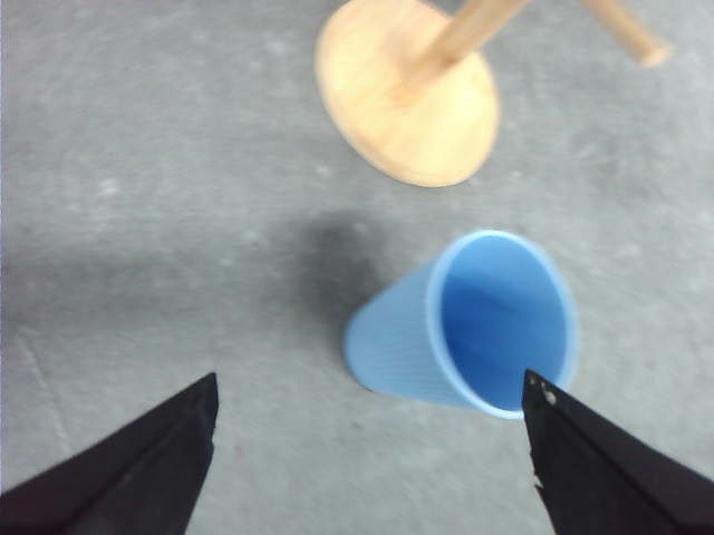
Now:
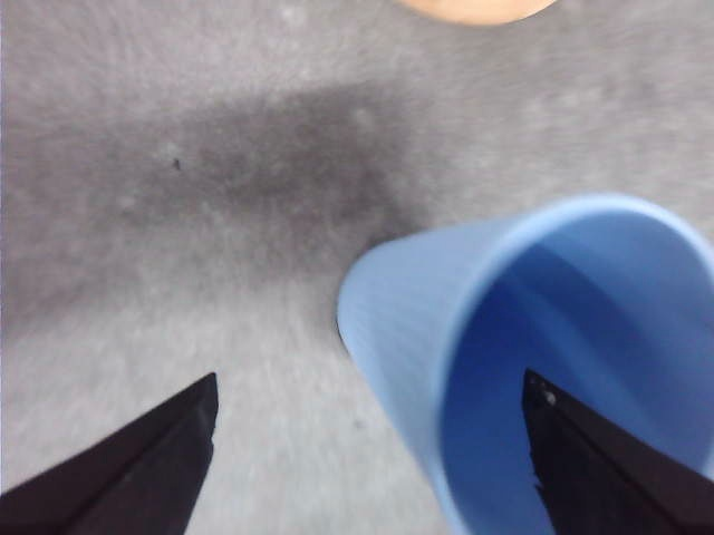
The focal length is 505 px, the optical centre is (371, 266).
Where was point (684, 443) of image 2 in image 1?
[550, 365]
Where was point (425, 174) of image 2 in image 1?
[397, 264]
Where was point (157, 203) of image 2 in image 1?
[242, 263]
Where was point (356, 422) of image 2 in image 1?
[355, 424]
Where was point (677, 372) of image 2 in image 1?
[543, 336]
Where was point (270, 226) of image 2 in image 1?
[306, 284]
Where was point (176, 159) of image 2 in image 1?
[256, 240]
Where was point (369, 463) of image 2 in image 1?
[363, 456]
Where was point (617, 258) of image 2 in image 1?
[507, 280]
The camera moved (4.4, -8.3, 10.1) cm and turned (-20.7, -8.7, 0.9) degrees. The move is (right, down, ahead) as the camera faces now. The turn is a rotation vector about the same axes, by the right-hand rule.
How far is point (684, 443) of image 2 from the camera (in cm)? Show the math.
Same point in image 1: (550, 365)
Lens distortion: small
Without the rotation = (550, 365) rotated by (20.7, 8.7, -0.9) degrees = (642, 177)
Shift in y = 177 − 443 = -266 px
Pixels from centre = 177 − 266 = -89 px
Depth = (focal length × move down − pixels from centre × move ahead) ÷ shift = (505 × (-8.3) − (-89) × 10.1) ÷ (-266) = (-4191.5 − (-898.9)) ÷ (-266) = -3292.6 ÷ (-266) = 12.4 cm
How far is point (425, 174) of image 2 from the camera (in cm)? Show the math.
Same point in image 1: (397, 264)
Lens distortion: small
Without the rotation = (397, 264) rotated by (20.7, 8.7, -0.9) degrees = (479, 69)
Shift in y = 69 − 174 = -105 px
Pixels from centre = 69 − 266 = -197 px
Depth = (focal length × move down − pixels from centre × move ahead) ÷ shift = (505 × (-8.3) − (-197) × 10.1) ÷ (-105) = (-4191.5 − (-1989.7)) ÷ (-105) = -2201.8 ÷ (-105) = 21.0 cm
